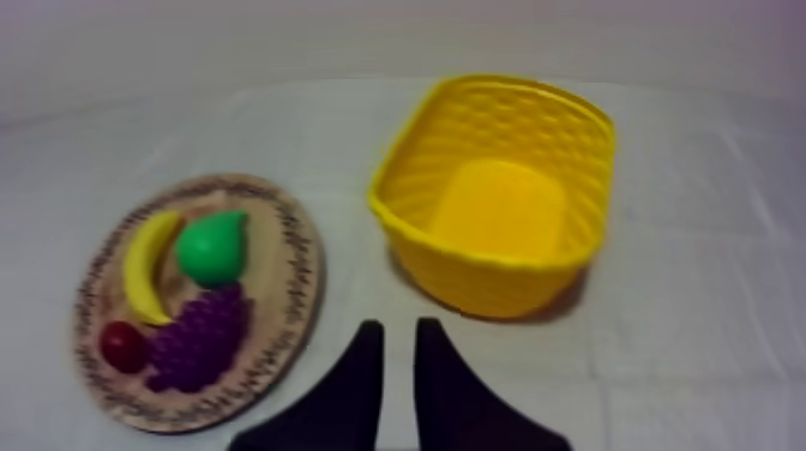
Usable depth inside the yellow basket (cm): 10.8
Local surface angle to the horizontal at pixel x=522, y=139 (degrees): 80
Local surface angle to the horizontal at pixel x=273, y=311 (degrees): 8
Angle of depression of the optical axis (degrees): 51
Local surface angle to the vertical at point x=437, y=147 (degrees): 16
